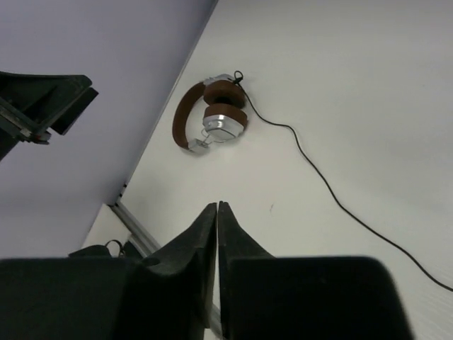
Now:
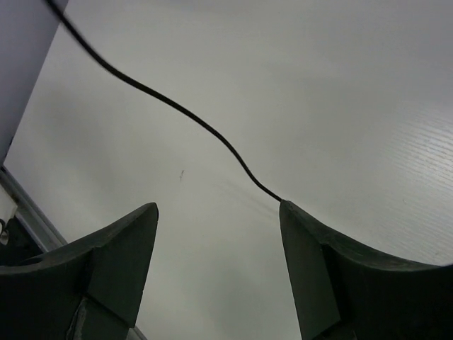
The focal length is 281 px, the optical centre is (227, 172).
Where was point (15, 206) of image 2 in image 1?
[130, 233]
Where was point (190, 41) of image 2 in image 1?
[275, 113]
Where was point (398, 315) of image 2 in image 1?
on the gripper
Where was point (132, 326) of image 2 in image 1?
on the gripper
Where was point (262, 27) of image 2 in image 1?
[330, 105]
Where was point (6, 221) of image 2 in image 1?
[122, 244]
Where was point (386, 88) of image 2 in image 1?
[425, 145]
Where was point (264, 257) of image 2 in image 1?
hidden
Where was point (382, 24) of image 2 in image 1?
[418, 103]
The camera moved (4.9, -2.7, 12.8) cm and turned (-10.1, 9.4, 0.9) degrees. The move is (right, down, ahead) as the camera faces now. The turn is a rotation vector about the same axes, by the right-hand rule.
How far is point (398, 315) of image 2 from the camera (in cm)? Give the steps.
In image 1: it moves with the camera, so can't triangulate
Depth ≈ 5.1 cm
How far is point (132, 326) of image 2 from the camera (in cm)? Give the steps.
In image 1: it moves with the camera, so can't triangulate
Depth ≈ 11.2 cm
